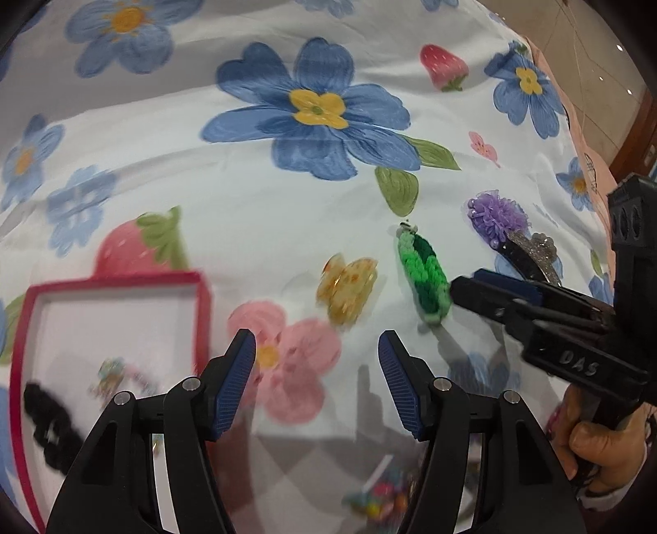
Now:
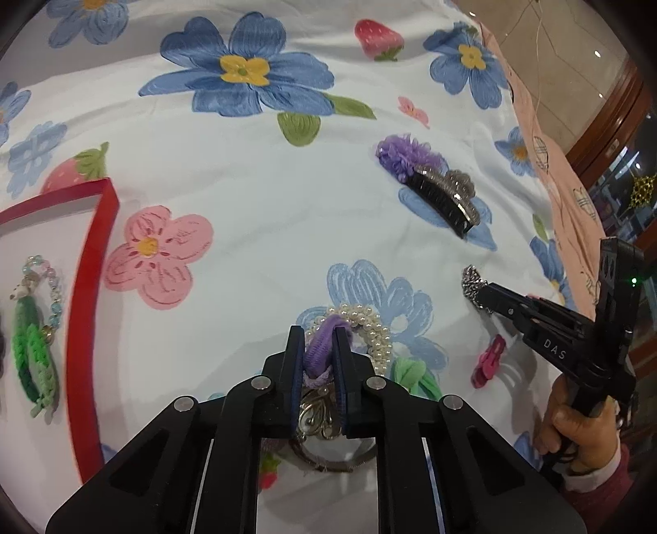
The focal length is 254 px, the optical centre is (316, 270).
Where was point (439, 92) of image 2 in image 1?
[504, 123]
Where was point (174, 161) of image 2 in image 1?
[273, 241]
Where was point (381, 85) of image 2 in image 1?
[451, 120]
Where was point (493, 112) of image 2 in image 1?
[553, 141]
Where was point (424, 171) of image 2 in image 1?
[515, 238]
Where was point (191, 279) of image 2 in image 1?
[324, 392]
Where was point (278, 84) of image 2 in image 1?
[358, 127]
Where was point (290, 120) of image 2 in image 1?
[390, 183]
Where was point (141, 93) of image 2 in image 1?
[205, 137]
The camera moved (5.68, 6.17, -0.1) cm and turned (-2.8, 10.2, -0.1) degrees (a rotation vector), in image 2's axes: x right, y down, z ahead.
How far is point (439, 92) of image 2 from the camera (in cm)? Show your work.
Match in image 1: (504, 123)
Lens distortion: too large to triangulate
Estimated depth ≈ 39.4 cm
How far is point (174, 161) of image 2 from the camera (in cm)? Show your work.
Match in image 1: (273, 241)
Lens distortion: too large to triangulate
Estimated depth ≈ 17.7 cm
